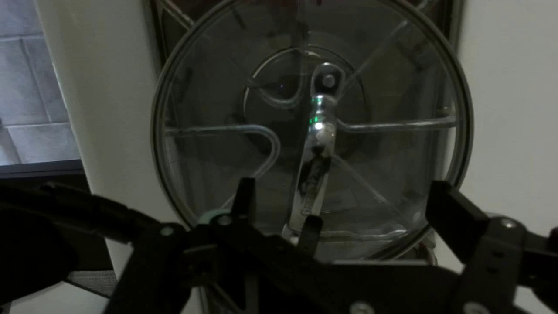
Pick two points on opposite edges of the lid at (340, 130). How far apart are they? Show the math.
True span: about 20.5 cm
Edges: (152, 130), (471, 130)
Apparent span = 471 - 152 = 319 px
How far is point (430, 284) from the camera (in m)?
0.087
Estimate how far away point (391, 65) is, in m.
0.226
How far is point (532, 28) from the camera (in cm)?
22.0
